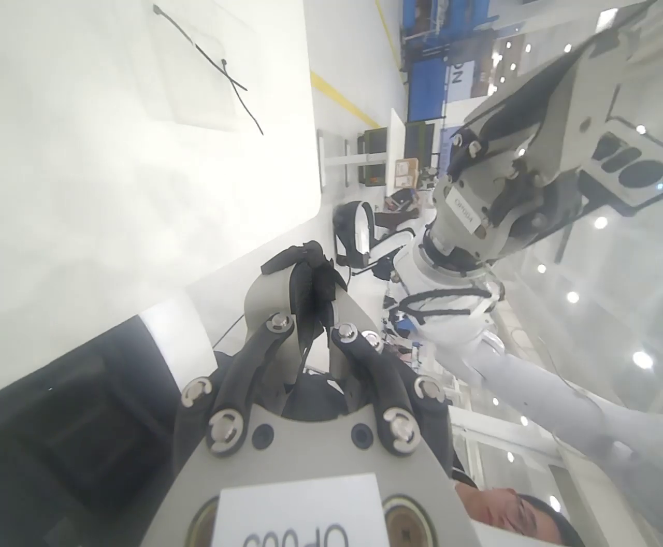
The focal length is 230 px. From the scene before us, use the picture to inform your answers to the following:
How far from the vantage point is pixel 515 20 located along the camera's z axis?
3577 millimetres

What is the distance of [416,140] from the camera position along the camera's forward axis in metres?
2.825

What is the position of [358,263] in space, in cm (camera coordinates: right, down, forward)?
(43.4, -9.2, 250.7)

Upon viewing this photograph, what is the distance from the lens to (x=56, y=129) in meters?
0.157

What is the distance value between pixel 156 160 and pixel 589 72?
0.948 ft

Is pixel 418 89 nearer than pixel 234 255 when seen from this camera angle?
No

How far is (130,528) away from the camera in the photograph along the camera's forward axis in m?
0.401

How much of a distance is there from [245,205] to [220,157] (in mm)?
66

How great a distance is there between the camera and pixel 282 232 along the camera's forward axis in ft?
1.355

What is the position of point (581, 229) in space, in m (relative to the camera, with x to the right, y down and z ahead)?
(4.751, -0.760, 4.168)

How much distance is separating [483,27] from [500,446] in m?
6.912

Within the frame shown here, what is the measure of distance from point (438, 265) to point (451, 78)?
20.587 ft

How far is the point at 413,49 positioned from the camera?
430.2 centimetres

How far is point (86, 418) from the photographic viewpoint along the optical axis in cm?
45.6

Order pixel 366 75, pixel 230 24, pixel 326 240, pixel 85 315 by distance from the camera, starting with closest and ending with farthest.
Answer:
pixel 85 315
pixel 230 24
pixel 326 240
pixel 366 75

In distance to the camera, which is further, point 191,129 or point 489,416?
point 489,416

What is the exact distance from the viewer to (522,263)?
5319 millimetres
